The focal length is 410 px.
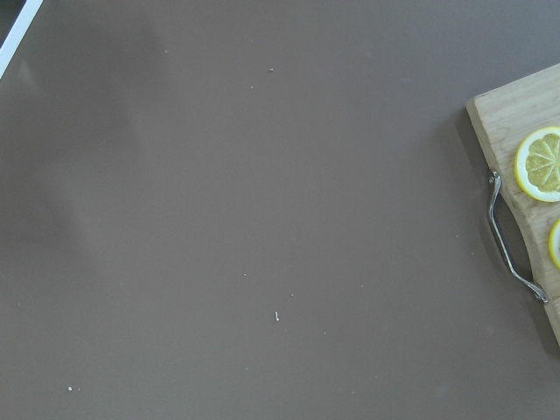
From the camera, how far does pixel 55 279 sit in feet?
1.13

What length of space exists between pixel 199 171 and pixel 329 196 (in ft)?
0.37

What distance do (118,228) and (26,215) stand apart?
7.9 cm

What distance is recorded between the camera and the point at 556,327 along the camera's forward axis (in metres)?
0.33

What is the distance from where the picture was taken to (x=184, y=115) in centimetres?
34.3

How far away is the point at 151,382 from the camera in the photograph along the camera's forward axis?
34.3cm

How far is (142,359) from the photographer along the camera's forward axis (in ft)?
1.12

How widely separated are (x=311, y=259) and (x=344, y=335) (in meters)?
0.07

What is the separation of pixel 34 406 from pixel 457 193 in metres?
0.40

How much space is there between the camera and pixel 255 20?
0.34 metres

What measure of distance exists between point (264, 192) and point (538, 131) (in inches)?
8.79

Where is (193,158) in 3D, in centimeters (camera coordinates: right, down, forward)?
(-7.3, -4.5, 34.3)

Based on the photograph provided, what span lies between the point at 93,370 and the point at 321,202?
0.785 ft

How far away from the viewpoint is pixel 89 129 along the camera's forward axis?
1.128 feet

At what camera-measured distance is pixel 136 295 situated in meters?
0.34

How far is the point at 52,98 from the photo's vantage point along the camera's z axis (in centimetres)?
34.4

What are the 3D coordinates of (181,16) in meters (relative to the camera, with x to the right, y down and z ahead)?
(-0.084, -0.166, 0.344)

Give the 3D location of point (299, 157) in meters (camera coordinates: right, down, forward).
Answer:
(0.016, -0.046, 0.342)
